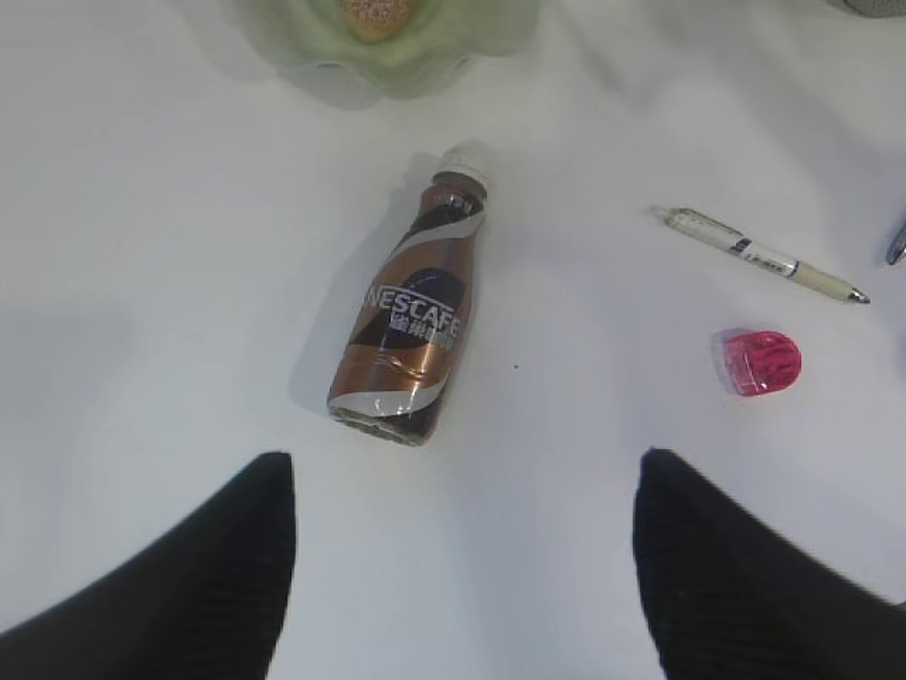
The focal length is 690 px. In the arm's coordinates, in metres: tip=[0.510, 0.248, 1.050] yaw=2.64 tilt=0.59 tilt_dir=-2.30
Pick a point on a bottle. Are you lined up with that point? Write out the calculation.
Bottle: at (404, 350)
Spot straight below the gripper: (384, 473)
Gap right in the image ≈ 0.005 m
Gap up in the image ≈ 0.060 m
Image right, in the arm's axes = (cos(yaw), sin(yaw)) = (cos(2.64), sin(2.64)) = (-0.877, 0.481)
Image up, in the arm's axes = (-sin(yaw), cos(yaw)) = (-0.481, -0.877)
Move = gap right * image right + gap up * image up = 0.005 * (-0.877, 0.481) + 0.060 * (-0.481, -0.877) = (-0.033, -0.050) m
Target = tip + move = (0.510, 0.248) + (-0.033, -0.050) = (0.477, 0.198) m
Length of the move = sqrt((-0.033)^2 + (-0.050)^2) = 0.060 m
Lined up (within 0.02 m)? 0.060 >= 0.02, so no
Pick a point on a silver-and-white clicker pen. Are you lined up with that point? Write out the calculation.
Silver-and-white clicker pen: at (690, 223)
Spot straight below the gripper: (384, 473)
Gap right in the image ≈ 0.186 m
Gap up in the image ≈ 0.154 m
Image right, in the arm's axes = (cos(yaw), sin(yaw)) = (cos(2.64), sin(2.64)) = (-0.877, 0.481)
Image up, in the arm's axes = (-sin(yaw), cos(yaw)) = (-0.481, -0.877)
Move = gap right * image right + gap up * image up = 0.186 * (-0.877, 0.481) + 0.154 * (-0.481, -0.877) = (-0.237, -0.046) m
Target = tip + move = (0.510, 0.248) + (-0.237, -0.046) = (0.273, 0.202) m
Length of the move = sqrt((-0.237)^2 + (-0.046)^2) = 0.241 m
Lined up (within 0.02 m)? 0.241 >= 0.02, so no
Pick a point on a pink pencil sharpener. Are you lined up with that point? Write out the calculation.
Pink pencil sharpener: at (762, 360)
Spot straight below the gripper: (384, 473)
Gap right in the image ≈ 0.222 m
Gap up in the image ≈ 0.067 m
Image right, in the arm's axes = (cos(yaw), sin(yaw)) = (cos(2.64), sin(2.64)) = (-0.877, 0.481)
Image up, in the arm's axes = (-sin(yaw), cos(yaw)) = (-0.481, -0.877)
Move = gap right * image right + gap up * image up = 0.222 * (-0.877, 0.481) + 0.067 * (-0.481, -0.877) = (-0.227, 0.048) m
Target = tip + move = (0.510, 0.248) + (-0.227, 0.048) = (0.283, 0.296) m
Length of the move = sqrt((-0.227)^2 + 0.048^2) = 0.232 m
Lined up (within 0.02 m)? 0.232 >= 0.02, so no
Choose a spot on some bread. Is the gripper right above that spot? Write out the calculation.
Bread: at (373, 21)
Spot straight below the gripper: (384, 473)
Gap right in the image ≈ -0.015 m
Gap up in the image ≈ 0.256 m
Image right, in the arm's axes = (cos(yaw), sin(yaw)) = (cos(2.64), sin(2.64)) = (-0.877, 0.481)
Image up, in the arm's axes = (-sin(yaw), cos(yaw)) = (-0.481, -0.877)
Move = gap right * image right + gap up * image up = -0.015 * (-0.877, 0.481) + 0.256 * (-0.481, -0.877) = (-0.110, -0.232) m
Target = tip + move = (0.510, 0.248) + (-0.110, -0.232) = (0.400, 0.016) m
Length of the move = sqrt((-0.110)^2 + (-0.232)^2) = 0.257 m
Lined up (within 0.02 m)? 0.257 >= 0.02, so no
